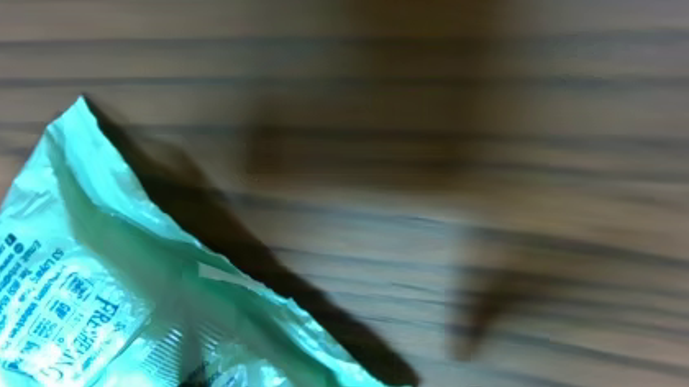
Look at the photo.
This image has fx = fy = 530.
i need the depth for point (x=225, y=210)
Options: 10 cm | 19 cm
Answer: 10 cm
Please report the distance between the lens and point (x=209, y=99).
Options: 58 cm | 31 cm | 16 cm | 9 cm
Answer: 9 cm
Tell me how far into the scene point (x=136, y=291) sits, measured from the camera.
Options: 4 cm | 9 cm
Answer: 9 cm
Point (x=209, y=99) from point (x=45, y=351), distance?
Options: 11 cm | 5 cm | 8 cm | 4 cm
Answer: 5 cm
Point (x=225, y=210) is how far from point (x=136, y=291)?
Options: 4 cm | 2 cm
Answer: 2 cm
